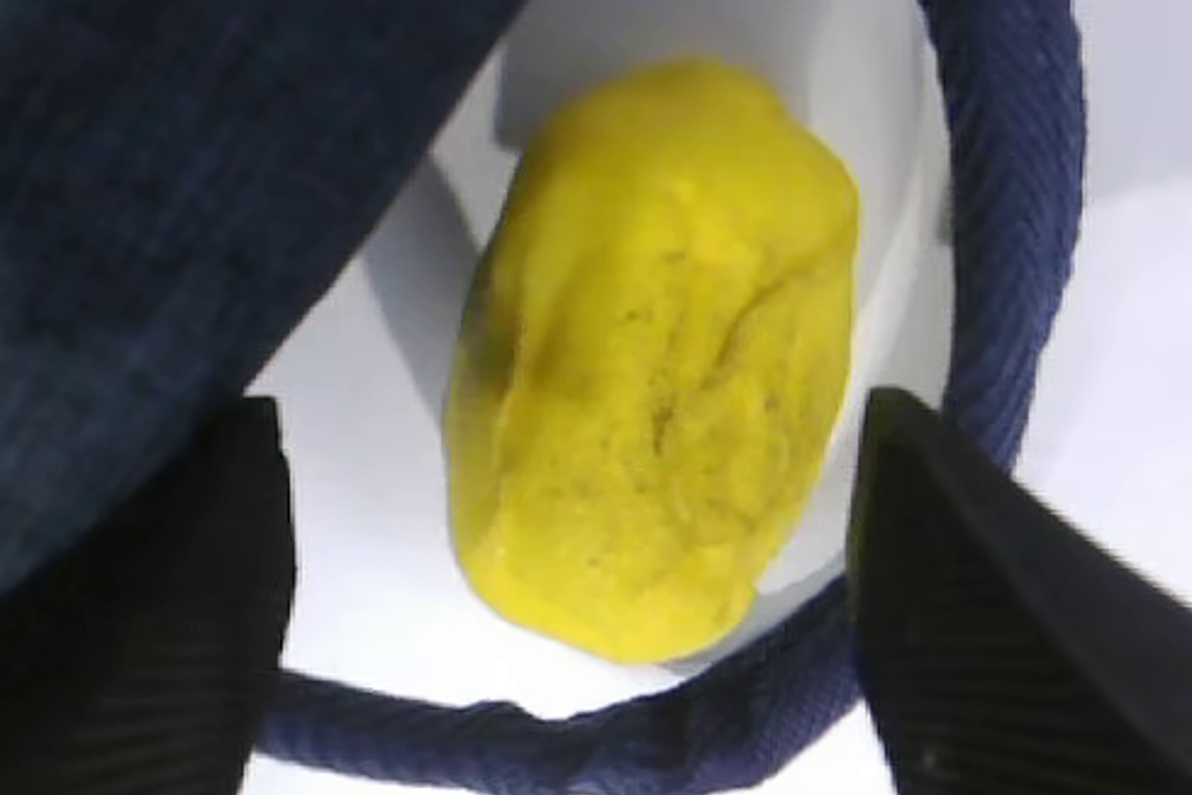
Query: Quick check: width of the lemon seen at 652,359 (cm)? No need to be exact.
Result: 4
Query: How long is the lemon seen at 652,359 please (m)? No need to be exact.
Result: 0.07
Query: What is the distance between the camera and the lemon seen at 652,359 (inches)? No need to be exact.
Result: 5
